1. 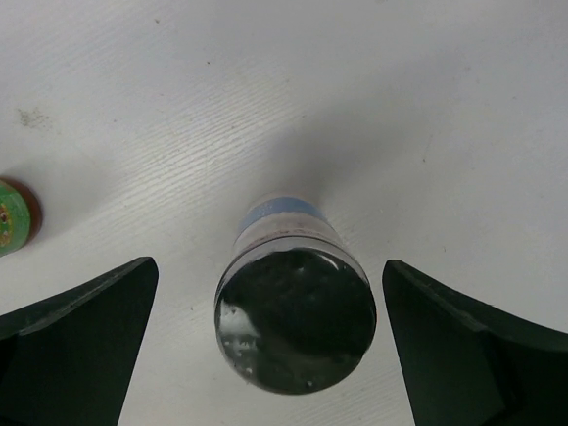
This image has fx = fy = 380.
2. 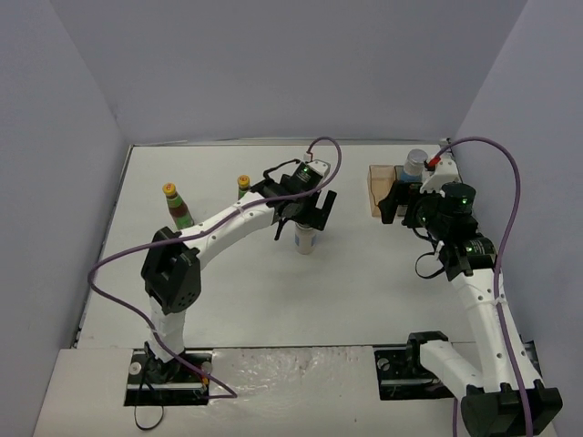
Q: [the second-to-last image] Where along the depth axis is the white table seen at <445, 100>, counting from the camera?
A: Approx. 0.264 m.
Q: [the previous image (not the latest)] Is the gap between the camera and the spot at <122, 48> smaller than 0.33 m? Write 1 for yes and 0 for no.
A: 1
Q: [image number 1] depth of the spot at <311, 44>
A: Approx. 0.254 m.
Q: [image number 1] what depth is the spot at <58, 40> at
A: Approx. 0.247 m.
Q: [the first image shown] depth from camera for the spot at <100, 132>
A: Approx. 0.257 m.
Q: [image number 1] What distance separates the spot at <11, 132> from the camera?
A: Approx. 0.255 m.
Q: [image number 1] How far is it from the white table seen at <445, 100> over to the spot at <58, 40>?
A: Approx. 0.259 m.
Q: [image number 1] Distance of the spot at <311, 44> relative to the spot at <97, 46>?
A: Approx. 0.140 m.
